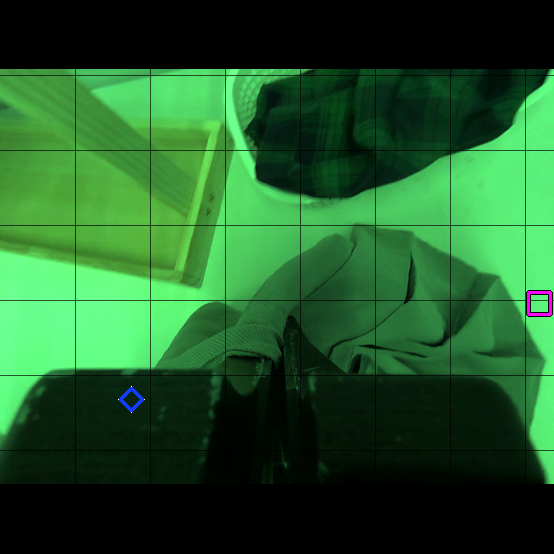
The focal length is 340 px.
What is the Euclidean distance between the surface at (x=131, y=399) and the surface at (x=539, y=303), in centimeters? 47.0
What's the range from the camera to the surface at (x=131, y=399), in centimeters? 4.0
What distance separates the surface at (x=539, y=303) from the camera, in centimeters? 38.5
